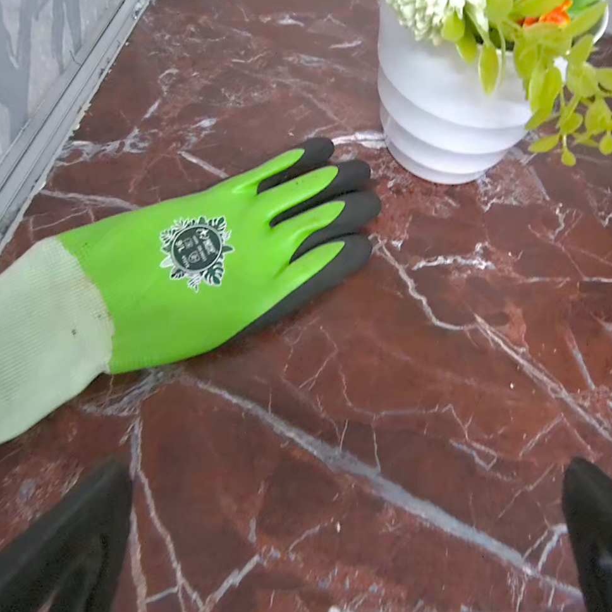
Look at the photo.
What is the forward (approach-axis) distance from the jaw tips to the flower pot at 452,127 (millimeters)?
194mm.
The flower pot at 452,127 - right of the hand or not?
yes
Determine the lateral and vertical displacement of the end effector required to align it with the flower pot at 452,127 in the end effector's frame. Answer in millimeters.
61mm to the right and 31mm up.
